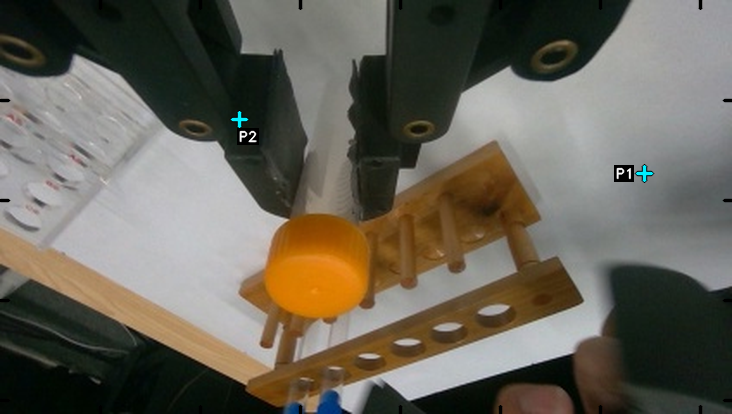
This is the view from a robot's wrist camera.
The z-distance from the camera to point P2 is 0.074 m.
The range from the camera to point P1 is 0.248 m.
